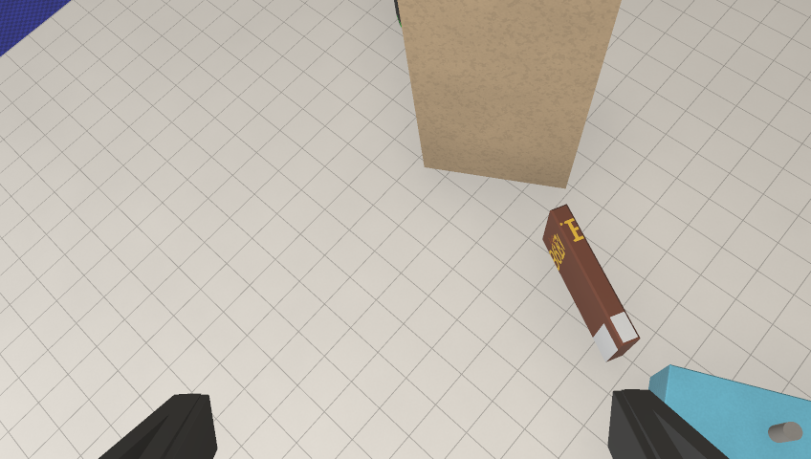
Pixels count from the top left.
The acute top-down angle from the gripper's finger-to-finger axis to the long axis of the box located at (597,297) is 69 degrees.
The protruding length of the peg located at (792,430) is 0.5 inches.
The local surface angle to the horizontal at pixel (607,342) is 90 degrees.
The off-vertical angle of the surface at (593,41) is 0 degrees.
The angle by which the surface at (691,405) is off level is 0 degrees.
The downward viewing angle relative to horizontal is 67 degrees.
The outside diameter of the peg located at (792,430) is 0.2 inches.
